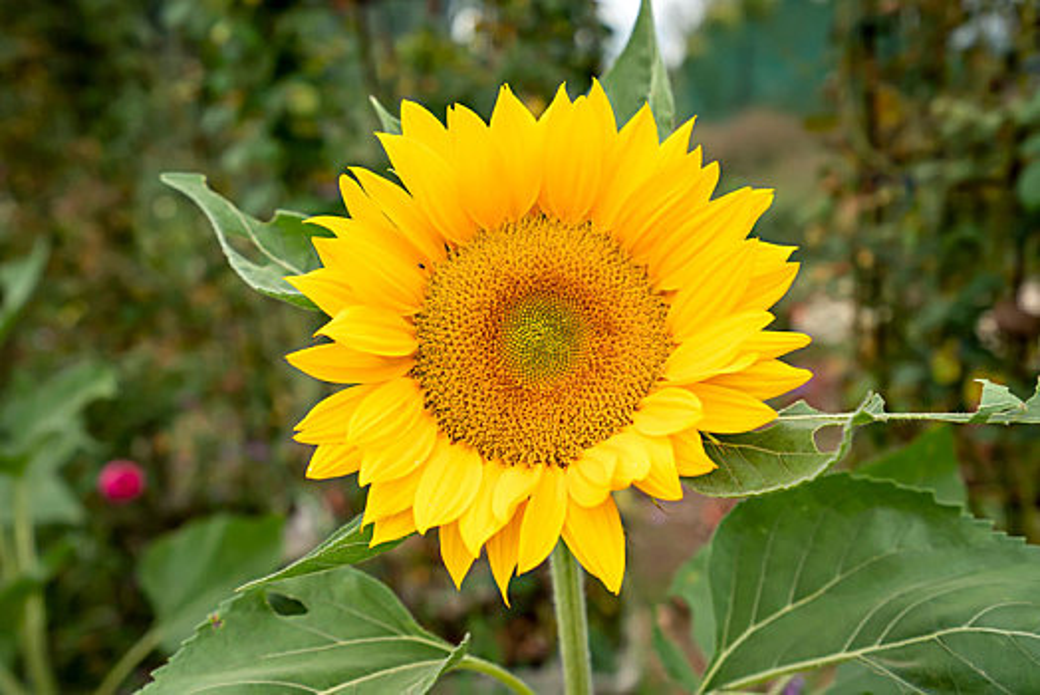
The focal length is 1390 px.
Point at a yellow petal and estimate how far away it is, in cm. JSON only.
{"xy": [572, 157], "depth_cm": 39.9}
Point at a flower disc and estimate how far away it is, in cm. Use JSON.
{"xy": [538, 340], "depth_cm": 42.6}
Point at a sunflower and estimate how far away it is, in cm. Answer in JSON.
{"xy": [538, 330], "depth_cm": 42.8}
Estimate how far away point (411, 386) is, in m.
0.407
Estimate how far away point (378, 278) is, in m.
0.394
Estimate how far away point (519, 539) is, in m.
0.386
